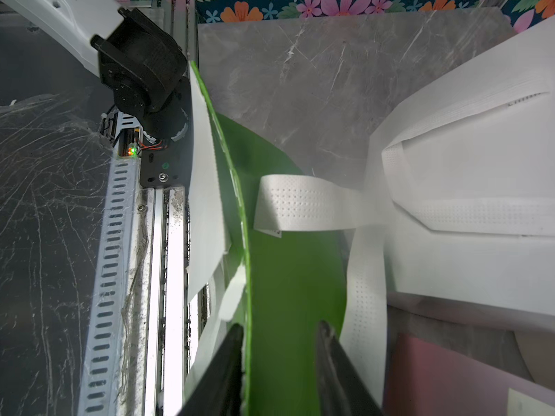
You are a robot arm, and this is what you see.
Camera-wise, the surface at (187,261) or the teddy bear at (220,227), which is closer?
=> not in view
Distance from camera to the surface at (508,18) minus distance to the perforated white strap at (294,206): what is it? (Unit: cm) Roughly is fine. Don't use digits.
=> forty-six centimetres
